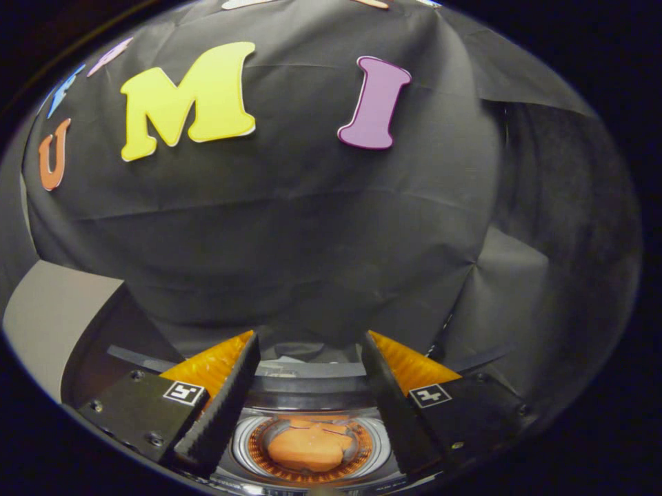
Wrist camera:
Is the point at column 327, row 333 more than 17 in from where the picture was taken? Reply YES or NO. YES
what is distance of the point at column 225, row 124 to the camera 14 in
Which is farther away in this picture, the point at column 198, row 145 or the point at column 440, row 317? the point at column 440, row 317
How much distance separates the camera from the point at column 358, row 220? 21 in
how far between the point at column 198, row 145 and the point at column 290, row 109 8 in
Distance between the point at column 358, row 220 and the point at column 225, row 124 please 16 in
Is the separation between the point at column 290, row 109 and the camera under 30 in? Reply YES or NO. YES
